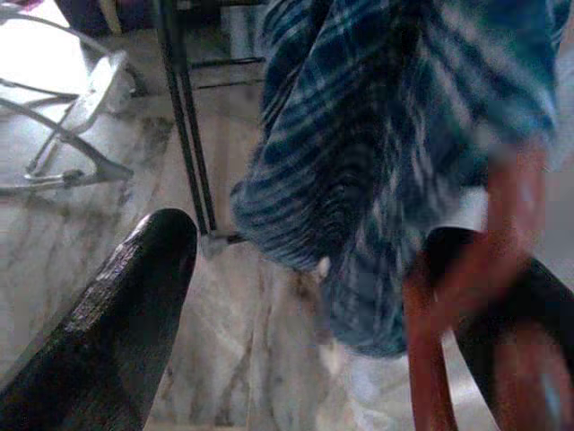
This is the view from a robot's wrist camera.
Give the depth of pixel (164,266) relative to the camera.
[1] 7.6 centimeters
[2] 3.9 centimeters

[1] 7.6 centimeters

depth of pixel (92,120)
[1] 128.2 centimeters
[2] 48.4 centimeters
[3] 29.8 centimeters
[4] 78.8 centimeters

[4] 78.8 centimeters

What's the distance to pixel (140,134) from the camera position?
[1] 46.9 centimeters
[2] 99.6 centimeters

[2] 99.6 centimeters

Measure the straight-line distance from pixel (409,280) to pixel (76,67).
[1] 280.4 centimeters
[2] 195.5 centimeters
[3] 136.3 centimeters
[4] 95.0 centimeters

[3] 136.3 centimeters

Which of pixel (76,67) and pixel (286,399) is at the greater distance from the camera?
[1] pixel (286,399)
[2] pixel (76,67)

[2] pixel (76,67)

